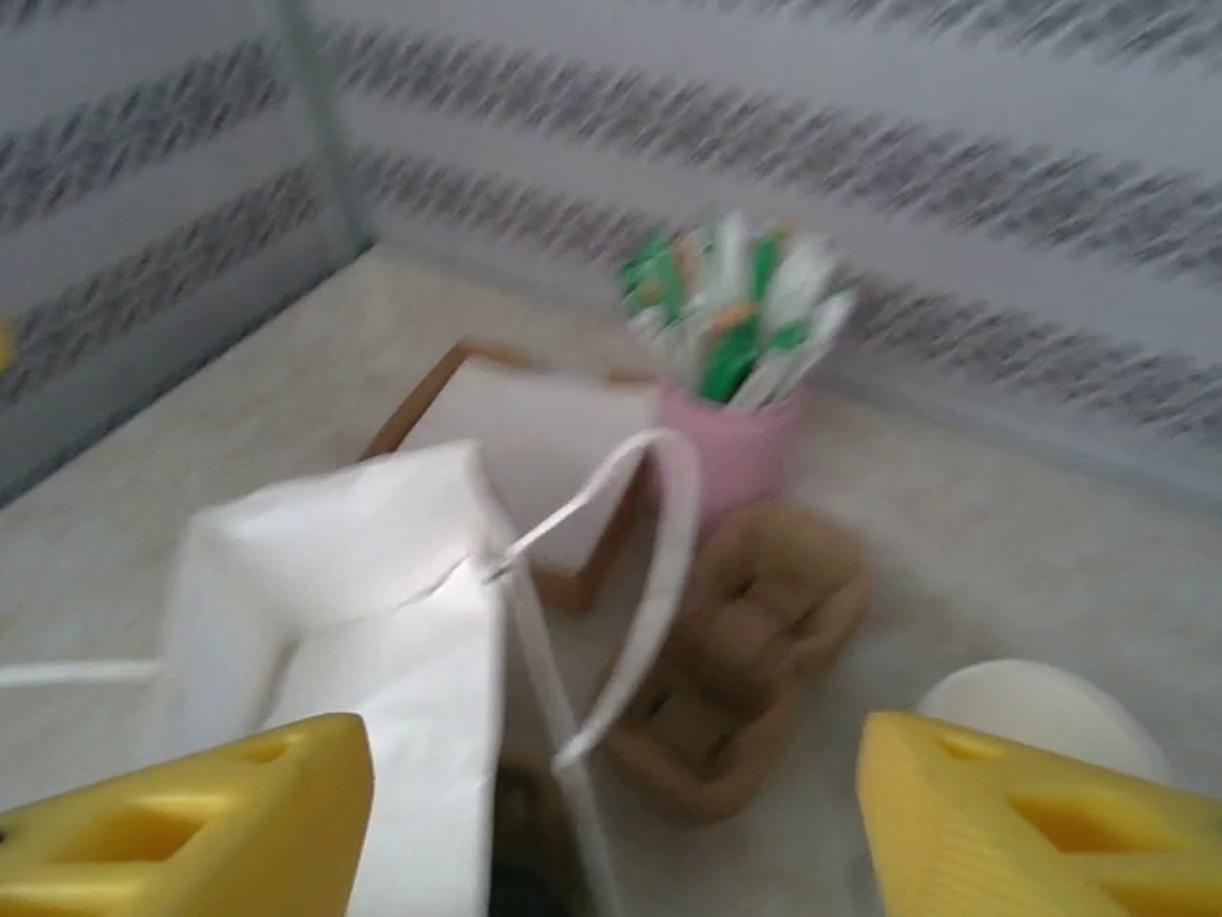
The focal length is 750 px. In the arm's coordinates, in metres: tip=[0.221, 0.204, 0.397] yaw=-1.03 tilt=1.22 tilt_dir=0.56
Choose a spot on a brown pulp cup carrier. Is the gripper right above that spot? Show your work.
Brown pulp cup carrier: at (778, 591)
Spot straight below the gripper: below the picture
Error right in the picture ≈ 0.100 m
Error up in the picture ≈ 0.261 m
Picture right, in the arm's axes = (cos(yaw), sin(yaw)) = (cos(-1.03), sin(-1.03)) = (0.515, -0.857)
Picture up, in the arm's axes = (-sin(yaw), cos(yaw)) = (0.857, 0.515)
Move = error right × picture right + error up × picture up = 0.100 × (0.515, -0.857) + 0.261 × (0.857, 0.515) = (0.275, 0.049) m
New position = tip + move = (0.221, 0.204) + (0.275, 0.049) = (0.496, 0.253) m
Distance to move = √(0.275² + 0.049²) = 0.279 m
Lined up (within 0.02 m)? 0.279 ≥ 0.02, so no
